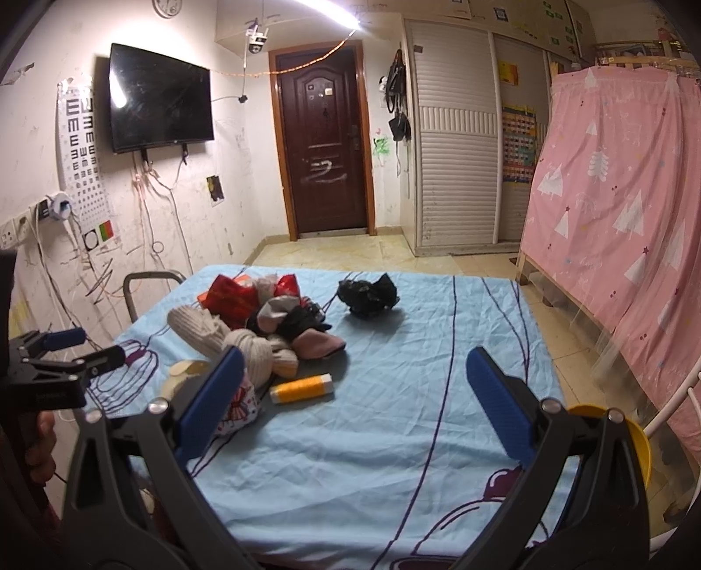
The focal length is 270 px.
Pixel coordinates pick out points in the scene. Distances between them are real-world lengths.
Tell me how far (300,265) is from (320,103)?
161.4cm

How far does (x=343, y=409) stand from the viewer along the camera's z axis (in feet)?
0.700

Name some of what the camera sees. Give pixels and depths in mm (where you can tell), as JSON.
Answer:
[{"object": "pink curtain", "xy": [614, 197]}, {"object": "pouch", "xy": [239, 408], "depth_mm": 187}, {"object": "yellow bowl", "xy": [642, 449]}, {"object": "crumpled black bag", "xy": [368, 298], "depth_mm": 313}, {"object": "orange tube", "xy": [302, 388], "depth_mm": 222}]

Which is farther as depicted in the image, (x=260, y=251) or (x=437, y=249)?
(x=260, y=251)

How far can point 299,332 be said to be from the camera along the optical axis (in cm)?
25.9

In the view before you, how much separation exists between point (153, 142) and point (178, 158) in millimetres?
320

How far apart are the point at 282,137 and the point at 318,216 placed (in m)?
0.912

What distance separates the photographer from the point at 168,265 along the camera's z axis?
1.195m

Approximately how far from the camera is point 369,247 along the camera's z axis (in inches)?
98.00

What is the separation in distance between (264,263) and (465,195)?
1.837 m

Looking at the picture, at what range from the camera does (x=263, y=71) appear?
6.424 ft

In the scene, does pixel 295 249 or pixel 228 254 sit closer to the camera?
pixel 228 254

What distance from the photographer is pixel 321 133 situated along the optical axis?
94.21 inches

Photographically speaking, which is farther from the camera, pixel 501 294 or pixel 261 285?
pixel 501 294

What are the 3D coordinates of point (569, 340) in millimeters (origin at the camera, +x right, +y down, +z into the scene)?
(1215, 363, 1138)

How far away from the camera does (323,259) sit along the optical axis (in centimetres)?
234.6

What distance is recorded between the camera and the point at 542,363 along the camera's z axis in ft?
0.741

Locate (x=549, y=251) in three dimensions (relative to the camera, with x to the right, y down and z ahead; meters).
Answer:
(1.166, -0.151, 1.309)
